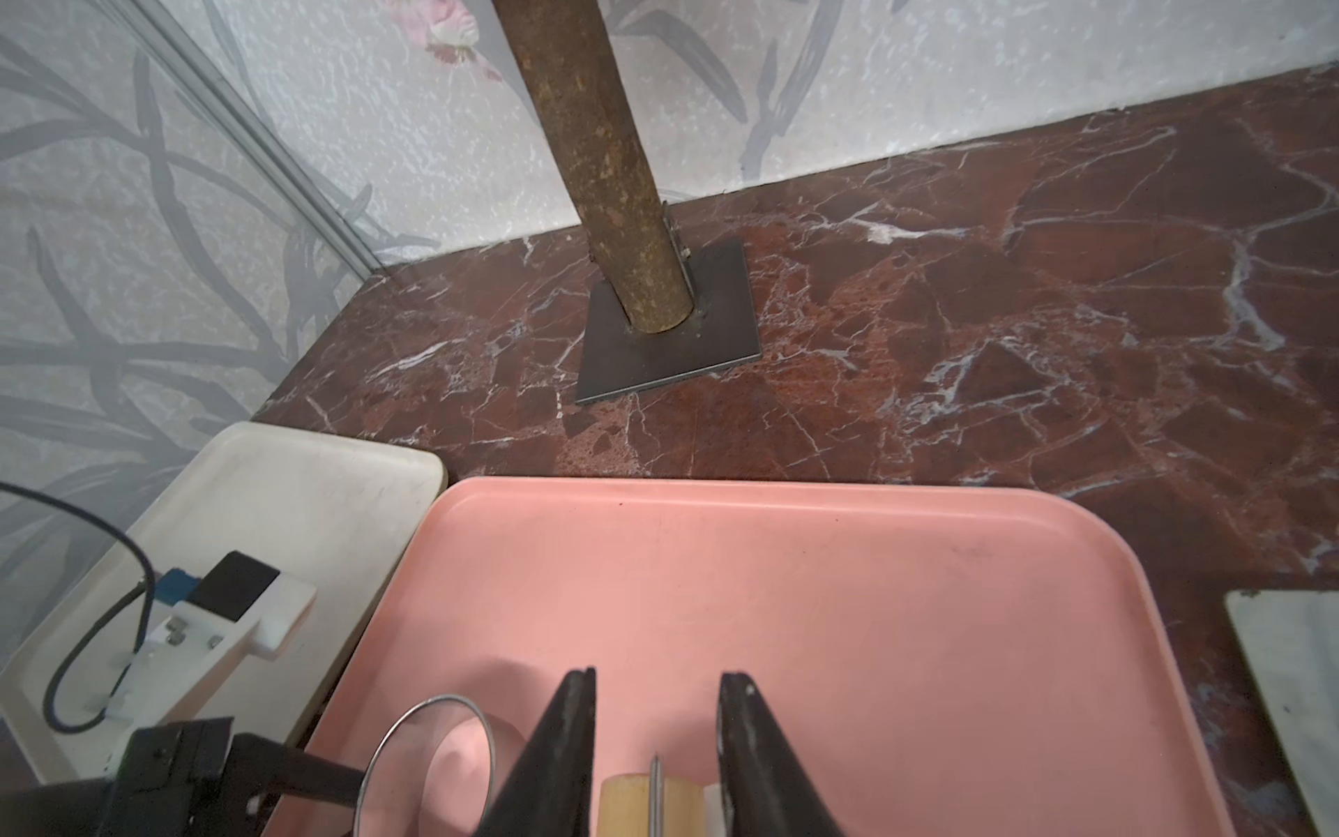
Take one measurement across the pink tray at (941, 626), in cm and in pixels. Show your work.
Real size ≈ 38.2 cm
Opposite edges: (357, 648), (1175, 669)
Size in pixels = sqrt((1175 - 357)^2 + (669 - 648)^2) = 818 px
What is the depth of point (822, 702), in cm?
19.8
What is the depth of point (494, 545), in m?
0.308
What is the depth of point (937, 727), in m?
0.181
